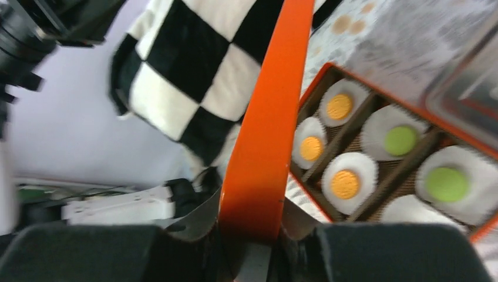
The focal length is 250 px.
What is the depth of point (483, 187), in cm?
31.4
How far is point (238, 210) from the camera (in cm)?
7.8
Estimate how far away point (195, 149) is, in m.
0.657
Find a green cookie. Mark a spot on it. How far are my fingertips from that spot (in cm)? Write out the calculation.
Where the fingertips would meet: pixel (250, 175), depth ≈ 14.9 cm
Green cookie: pixel (447, 182), depth ≈ 32.9 cm
Forward = object depth - fingertip depth = 32.9 - 14.9 = 18.0 cm
Right of the fingertips ≈ 25.8 cm
Down from the fingertips ≈ 3.2 cm
Straight-line distance = √(forward² + right² + down²) = √(18.0² + 25.8² + 3.2²) = 31.6 cm
